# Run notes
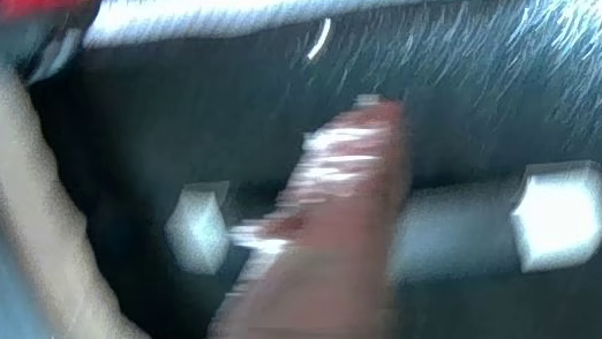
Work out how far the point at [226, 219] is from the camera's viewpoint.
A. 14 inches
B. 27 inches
A.
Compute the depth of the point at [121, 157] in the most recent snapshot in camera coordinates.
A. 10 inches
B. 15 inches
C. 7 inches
B.
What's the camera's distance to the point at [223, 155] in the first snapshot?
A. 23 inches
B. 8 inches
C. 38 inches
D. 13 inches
D.
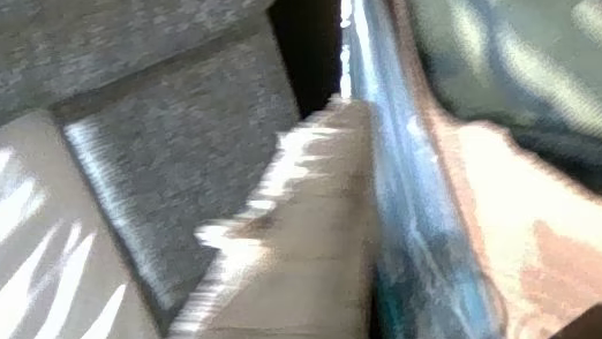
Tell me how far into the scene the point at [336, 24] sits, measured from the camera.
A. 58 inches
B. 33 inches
B.
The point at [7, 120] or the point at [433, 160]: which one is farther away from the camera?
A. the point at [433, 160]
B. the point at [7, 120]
A.
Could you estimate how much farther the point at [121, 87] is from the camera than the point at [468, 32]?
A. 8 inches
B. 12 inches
B.
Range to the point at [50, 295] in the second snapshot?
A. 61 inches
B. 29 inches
B.
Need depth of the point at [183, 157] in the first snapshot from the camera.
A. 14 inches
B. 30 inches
A.
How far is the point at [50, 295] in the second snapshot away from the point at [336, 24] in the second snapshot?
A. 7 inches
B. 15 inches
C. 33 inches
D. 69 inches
B.
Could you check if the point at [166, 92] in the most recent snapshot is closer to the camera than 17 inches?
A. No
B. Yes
A.
